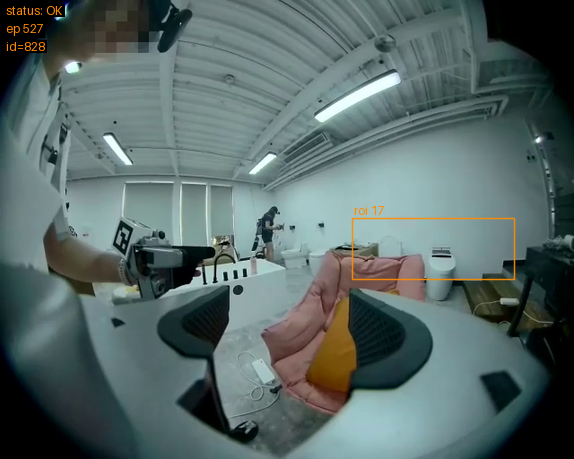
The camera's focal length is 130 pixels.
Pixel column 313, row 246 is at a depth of 3.5 meters.
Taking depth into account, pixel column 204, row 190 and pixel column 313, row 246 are 3.7 meters apart.
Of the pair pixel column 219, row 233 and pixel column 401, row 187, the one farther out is pixel column 219, row 233.
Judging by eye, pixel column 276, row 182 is 4.2 meters from the camera.
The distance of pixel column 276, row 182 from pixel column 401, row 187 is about 3.3 meters.
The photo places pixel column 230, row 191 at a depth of 4.3 meters.
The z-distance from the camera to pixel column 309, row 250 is 3.6 meters.
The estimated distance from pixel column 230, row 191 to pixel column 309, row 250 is 3.2 meters.
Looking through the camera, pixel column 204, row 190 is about 3.8 meters away.
